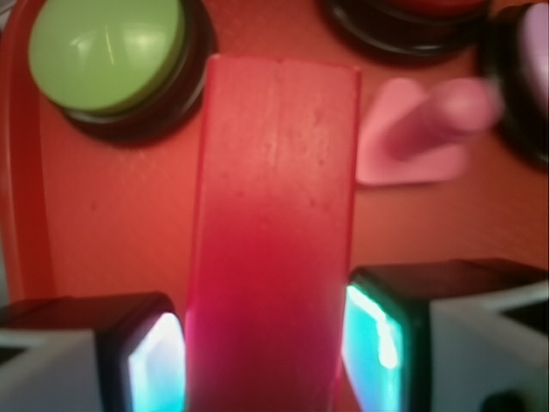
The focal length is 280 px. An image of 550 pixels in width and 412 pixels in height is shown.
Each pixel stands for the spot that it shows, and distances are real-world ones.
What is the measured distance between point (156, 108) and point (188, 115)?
18 mm

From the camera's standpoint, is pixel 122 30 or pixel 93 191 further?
pixel 93 191

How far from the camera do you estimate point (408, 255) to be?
13.5 cm

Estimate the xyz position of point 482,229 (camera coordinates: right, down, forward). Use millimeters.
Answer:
(107, 9, 130)

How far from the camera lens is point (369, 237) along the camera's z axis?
135 mm

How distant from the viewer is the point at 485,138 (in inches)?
4.98

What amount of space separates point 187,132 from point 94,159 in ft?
0.17

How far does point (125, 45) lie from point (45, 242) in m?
0.11

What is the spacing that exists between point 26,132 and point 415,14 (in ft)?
0.61

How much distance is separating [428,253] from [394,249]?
0.02m

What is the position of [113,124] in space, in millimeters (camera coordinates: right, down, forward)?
(-64, -37, 120)

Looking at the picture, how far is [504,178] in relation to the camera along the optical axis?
0.13m

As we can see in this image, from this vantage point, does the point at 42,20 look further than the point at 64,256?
No

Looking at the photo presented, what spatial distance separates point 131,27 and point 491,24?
0.15m

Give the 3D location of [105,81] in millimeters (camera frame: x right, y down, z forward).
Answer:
(-61, -51, 107)

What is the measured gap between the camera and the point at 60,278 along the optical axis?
145 millimetres

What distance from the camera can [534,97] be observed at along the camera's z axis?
0.10m

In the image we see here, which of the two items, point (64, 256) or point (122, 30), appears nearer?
point (122, 30)

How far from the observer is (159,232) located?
141 millimetres

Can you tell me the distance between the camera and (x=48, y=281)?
138 millimetres

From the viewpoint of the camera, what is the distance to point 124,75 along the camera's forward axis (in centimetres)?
10.7
